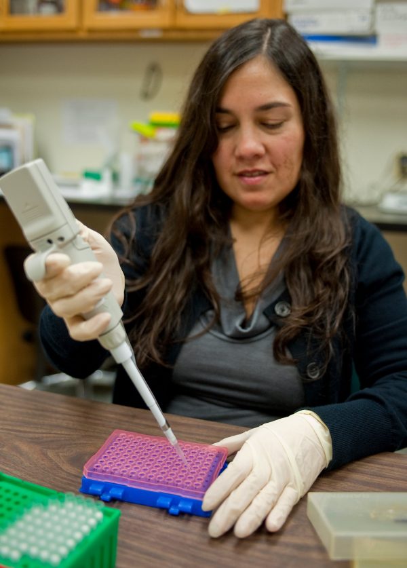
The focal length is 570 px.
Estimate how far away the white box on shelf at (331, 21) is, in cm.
209.8
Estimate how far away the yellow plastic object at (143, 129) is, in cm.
238.7
